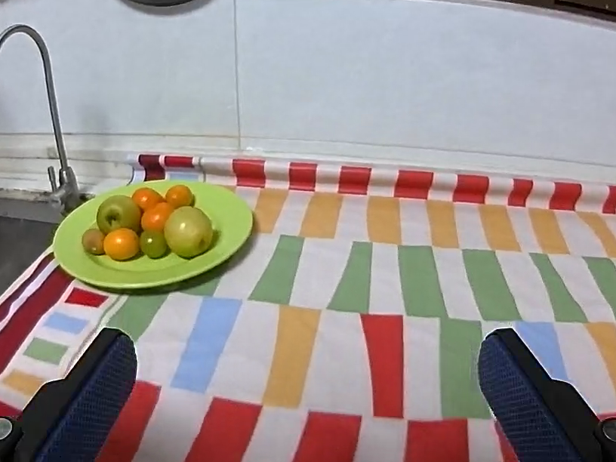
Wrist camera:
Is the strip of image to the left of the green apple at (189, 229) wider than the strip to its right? no
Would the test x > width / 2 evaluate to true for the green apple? no
